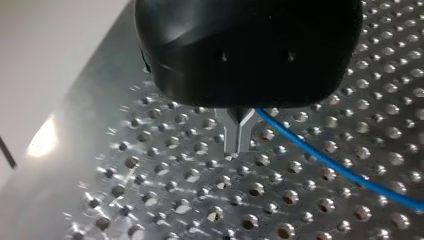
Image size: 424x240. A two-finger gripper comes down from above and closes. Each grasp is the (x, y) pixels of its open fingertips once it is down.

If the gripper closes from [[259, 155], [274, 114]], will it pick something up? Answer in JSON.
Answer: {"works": true}

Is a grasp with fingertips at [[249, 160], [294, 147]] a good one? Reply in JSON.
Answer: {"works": true}

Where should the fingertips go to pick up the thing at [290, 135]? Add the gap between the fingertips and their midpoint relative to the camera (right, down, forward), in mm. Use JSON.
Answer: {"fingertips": [[248, 133], [371, 158]], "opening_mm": 74, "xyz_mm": [57, 10, 188]}

